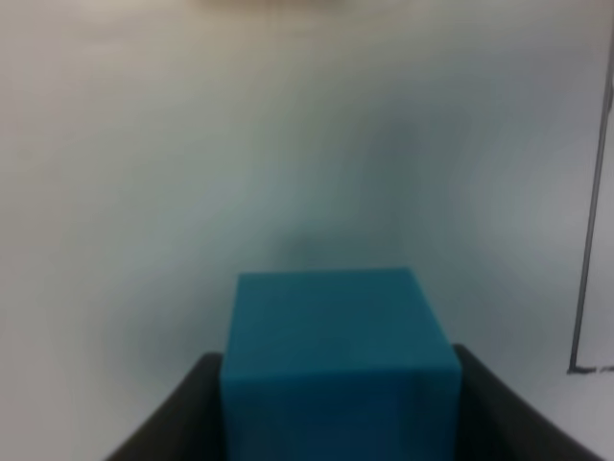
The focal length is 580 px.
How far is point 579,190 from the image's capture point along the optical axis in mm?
193

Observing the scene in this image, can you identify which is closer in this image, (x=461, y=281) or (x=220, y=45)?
(x=220, y=45)

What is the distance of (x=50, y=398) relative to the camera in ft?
0.613

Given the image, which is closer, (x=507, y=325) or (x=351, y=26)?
(x=351, y=26)

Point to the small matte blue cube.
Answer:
(336,356)

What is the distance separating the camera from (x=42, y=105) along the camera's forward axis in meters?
0.161

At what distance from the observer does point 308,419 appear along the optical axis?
10.9cm

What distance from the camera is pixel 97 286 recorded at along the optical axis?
179 millimetres

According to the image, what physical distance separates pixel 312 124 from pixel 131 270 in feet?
0.233

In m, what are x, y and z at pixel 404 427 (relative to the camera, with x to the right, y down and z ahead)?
(0.019, 0.037, 0.112)

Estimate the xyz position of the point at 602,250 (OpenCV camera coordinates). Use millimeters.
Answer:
(103, 5, 201)

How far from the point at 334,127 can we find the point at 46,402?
0.414 feet

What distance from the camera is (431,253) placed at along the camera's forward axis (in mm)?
193

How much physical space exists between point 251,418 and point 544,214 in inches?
5.16

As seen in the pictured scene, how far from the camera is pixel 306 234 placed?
18.4 cm

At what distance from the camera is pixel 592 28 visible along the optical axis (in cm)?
17.3

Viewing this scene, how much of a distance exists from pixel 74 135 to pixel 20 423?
0.097m
